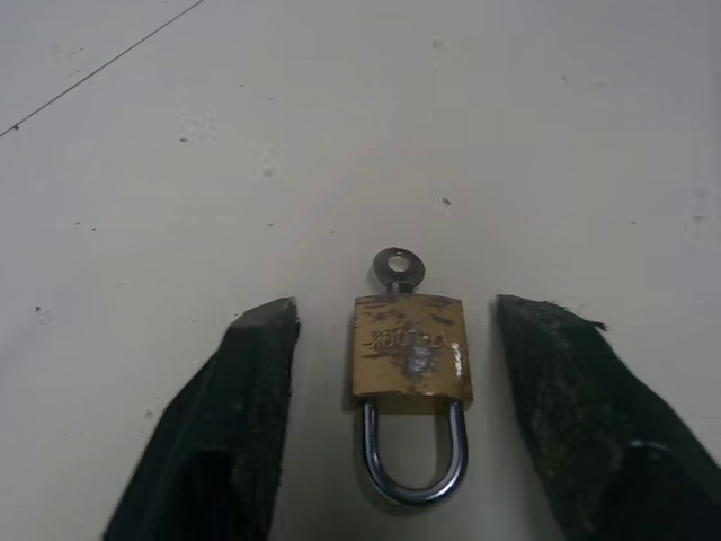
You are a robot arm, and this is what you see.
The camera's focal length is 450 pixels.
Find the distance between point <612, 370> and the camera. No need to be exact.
3in
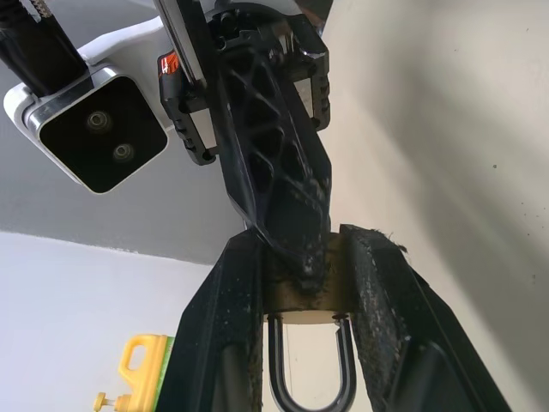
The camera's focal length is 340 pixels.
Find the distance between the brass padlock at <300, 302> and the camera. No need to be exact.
3in
